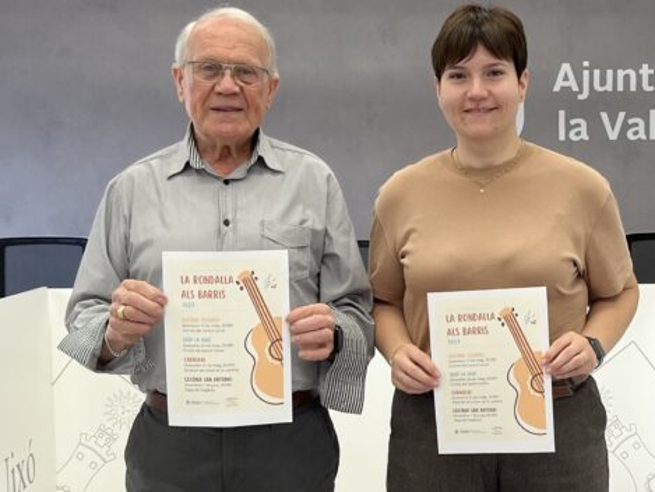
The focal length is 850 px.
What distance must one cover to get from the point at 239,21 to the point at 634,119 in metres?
4.60

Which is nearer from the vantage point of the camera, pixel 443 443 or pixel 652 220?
pixel 443 443

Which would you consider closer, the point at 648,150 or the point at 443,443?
the point at 443,443

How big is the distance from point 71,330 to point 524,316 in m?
0.84

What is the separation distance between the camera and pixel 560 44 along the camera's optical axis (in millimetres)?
5565

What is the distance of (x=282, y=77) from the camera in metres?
5.65

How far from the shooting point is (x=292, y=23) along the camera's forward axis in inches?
220

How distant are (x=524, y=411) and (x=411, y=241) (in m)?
0.36

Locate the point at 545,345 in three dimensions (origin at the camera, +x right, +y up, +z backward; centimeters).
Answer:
(38, -17, -145)

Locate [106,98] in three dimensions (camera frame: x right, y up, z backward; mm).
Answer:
(-1441, 964, -5641)

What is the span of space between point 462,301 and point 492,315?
0.06m

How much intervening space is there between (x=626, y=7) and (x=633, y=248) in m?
1.96

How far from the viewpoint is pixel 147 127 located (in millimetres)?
5654

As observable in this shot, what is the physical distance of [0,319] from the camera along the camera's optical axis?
3.21m

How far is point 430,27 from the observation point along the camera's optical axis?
5.59 metres

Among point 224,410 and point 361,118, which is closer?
point 224,410

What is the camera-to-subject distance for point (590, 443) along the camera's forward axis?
1479mm

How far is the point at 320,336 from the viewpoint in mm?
1476

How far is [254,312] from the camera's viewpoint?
4.91ft

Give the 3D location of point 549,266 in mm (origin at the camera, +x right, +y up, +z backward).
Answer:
(387, -35, -1461)

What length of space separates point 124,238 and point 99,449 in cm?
223
